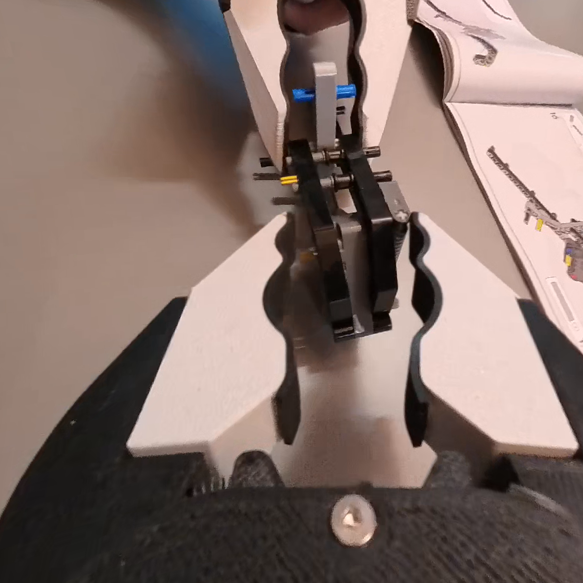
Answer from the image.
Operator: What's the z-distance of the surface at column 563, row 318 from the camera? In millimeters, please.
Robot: 197 millimetres.
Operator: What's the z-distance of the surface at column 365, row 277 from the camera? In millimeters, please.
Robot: 146 millimetres.
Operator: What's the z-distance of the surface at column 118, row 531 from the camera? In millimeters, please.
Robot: 60 millimetres.
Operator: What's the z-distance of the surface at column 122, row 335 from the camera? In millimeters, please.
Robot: 173 millimetres.
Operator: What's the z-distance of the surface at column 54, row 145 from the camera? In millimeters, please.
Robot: 204 millimetres.
